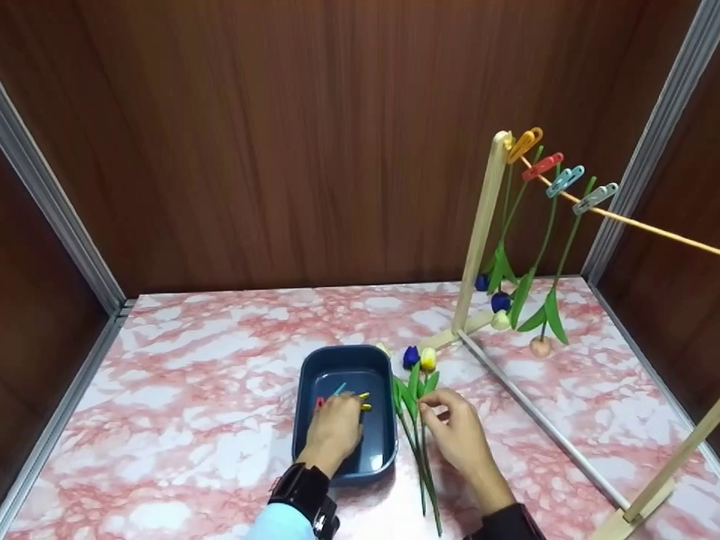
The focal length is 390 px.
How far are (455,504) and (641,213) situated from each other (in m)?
0.735

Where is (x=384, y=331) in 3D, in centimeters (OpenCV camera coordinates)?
(5.6, 13.5, 87.2)

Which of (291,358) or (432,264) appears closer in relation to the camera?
(291,358)

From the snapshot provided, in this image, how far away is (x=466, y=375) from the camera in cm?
77.2

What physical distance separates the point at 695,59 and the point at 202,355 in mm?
1101

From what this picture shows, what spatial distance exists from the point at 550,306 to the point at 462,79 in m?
0.428

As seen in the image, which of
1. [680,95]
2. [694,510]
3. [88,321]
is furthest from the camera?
[88,321]

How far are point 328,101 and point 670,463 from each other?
0.752 metres

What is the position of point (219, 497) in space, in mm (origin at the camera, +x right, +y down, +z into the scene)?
(-215, 350, 630)

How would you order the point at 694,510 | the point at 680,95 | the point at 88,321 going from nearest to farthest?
the point at 694,510 < the point at 680,95 < the point at 88,321

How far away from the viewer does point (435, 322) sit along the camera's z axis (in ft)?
2.888

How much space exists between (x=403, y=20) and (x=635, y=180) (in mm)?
612

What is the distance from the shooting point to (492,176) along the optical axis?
574mm

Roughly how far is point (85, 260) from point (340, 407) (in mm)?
662

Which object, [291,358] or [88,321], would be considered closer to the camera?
[291,358]

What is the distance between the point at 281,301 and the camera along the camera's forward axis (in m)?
0.956

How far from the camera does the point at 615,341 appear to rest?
2.707 ft

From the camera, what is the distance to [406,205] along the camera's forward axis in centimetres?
87.7

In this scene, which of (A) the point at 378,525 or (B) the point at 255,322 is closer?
(A) the point at 378,525

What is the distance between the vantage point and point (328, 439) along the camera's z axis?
0.550 m

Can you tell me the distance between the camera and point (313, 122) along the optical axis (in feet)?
2.461

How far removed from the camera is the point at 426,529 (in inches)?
22.52

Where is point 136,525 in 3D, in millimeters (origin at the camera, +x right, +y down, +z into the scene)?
(-324, 371, 607)
